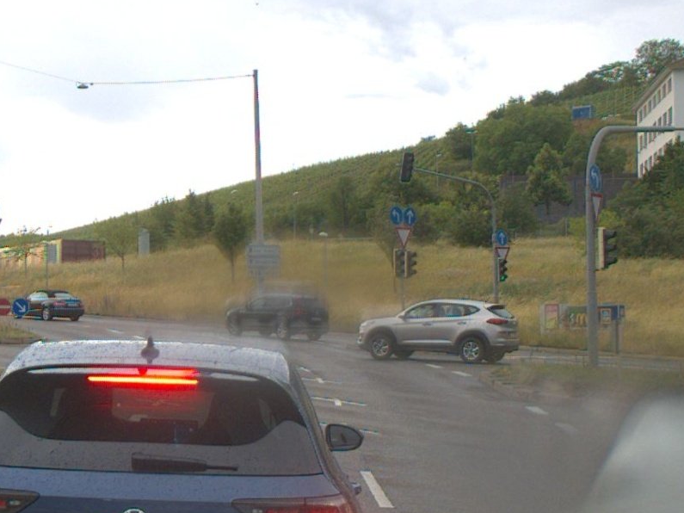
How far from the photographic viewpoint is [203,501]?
4.58 metres

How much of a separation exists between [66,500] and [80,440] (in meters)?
0.23

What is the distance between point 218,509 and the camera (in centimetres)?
462

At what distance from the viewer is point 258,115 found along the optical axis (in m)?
68.4

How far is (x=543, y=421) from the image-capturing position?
22.7 m

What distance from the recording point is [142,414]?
476cm

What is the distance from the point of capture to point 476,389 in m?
28.9

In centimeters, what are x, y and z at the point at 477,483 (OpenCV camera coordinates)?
(139, 224, 1458)

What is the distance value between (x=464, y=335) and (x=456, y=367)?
3.23m

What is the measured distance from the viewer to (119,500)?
4.56 meters

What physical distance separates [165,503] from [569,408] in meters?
21.1

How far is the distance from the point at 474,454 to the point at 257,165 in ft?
169

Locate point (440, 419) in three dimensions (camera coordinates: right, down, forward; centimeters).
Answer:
(157, 249, 2254)

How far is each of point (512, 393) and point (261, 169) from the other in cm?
4175

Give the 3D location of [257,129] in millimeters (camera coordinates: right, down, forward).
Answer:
(-4131, -5906, 68361)

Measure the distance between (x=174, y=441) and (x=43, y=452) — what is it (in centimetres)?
46

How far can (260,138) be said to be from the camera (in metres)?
68.4

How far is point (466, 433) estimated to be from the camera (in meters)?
20.4
